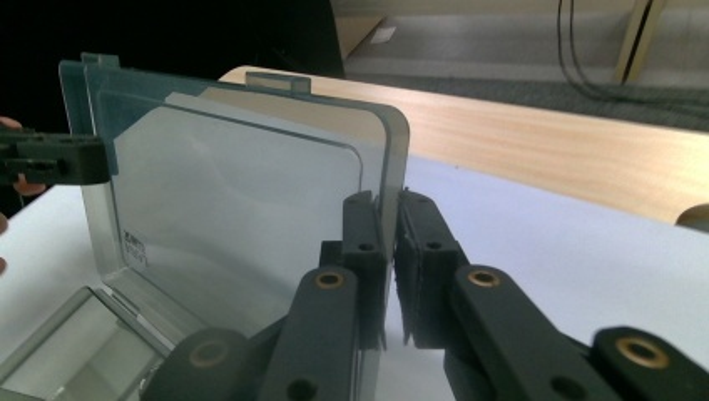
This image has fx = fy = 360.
Query: Check whether the spot at pixel 631,71 lies at a greater depth than the lid near 243,192. Return JSON.
Result: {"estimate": true}
Query: What distance separates the spot at pixel 368,62 from the camera in cm? Return JSON.
Result: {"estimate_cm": 163.6}
Query: Tell me how far into the scene the spot at pixel 24,239 sits, measured from the camera. Measure in cm. Return JSON.
Result: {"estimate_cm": 35.0}
Query: Range to the spot at pixel 169,149 in cm? Return JSON.
Result: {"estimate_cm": 17.9}
Query: Find which of the spot at pixel 443,147 and the spot at pixel 495,238 lies farther from the camera. Return JSON.
Result: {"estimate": "spot at pixel 443,147"}
Query: What distance is the spot at pixel 147,169 from the camera at in cm? Return JSON.
Result: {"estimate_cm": 19.2}
Query: Straight-line distance, the lid near 243,192 to the spot at pixel 24,239 in cm? Return JSON.
Result: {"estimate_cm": 33.7}
